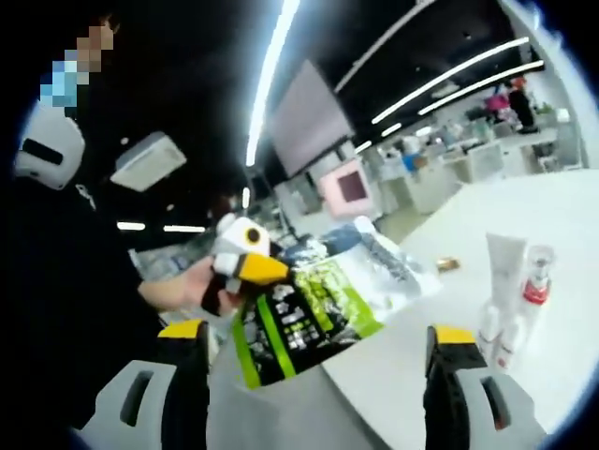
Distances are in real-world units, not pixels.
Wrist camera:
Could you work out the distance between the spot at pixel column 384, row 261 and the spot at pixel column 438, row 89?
Estimated: 4860 millimeters.
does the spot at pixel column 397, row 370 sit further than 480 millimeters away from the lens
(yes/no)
No
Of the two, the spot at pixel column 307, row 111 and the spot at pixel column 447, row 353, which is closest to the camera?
It's the spot at pixel column 447, row 353.
